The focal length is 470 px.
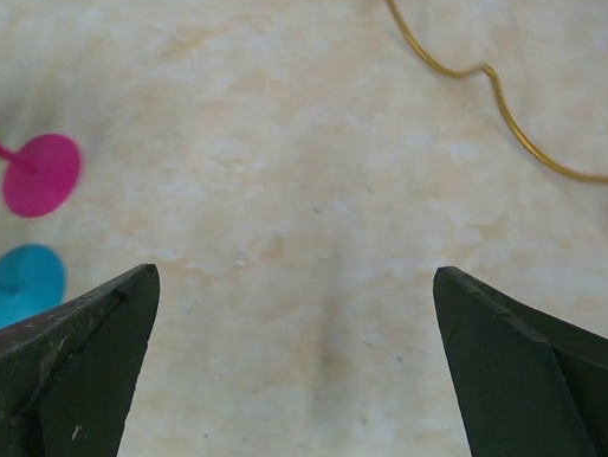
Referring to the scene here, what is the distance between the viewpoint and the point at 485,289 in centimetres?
12.2

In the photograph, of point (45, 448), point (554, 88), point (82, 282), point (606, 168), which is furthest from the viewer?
point (82, 282)

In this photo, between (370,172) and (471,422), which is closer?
(471,422)

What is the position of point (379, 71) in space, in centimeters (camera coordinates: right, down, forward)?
(5.6, -11.7, 34.2)

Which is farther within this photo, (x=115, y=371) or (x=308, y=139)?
(x=308, y=139)

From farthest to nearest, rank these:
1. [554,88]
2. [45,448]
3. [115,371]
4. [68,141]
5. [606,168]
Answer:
[68,141]
[554,88]
[606,168]
[115,371]
[45,448]

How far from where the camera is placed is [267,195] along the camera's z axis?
1.076 ft

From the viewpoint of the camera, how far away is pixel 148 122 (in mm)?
373

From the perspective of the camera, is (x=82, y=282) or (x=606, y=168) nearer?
(x=606, y=168)

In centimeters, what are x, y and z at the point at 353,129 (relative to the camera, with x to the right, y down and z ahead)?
(3.5, -7.1, 33.1)

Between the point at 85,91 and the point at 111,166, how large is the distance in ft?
0.28

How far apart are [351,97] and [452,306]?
238mm

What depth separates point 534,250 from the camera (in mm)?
278

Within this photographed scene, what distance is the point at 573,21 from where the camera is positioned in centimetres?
32.1

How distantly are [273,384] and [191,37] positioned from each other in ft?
0.96

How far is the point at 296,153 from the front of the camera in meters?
0.33

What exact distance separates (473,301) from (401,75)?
25.7 centimetres

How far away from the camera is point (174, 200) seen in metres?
0.34

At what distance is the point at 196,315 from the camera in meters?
0.31

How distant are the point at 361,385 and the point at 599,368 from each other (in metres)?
0.22

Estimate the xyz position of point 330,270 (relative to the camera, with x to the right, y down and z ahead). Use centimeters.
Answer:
(1.7, 2.7, 30.1)

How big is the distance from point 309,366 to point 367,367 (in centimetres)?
3.5

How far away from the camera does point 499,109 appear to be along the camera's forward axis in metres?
0.29
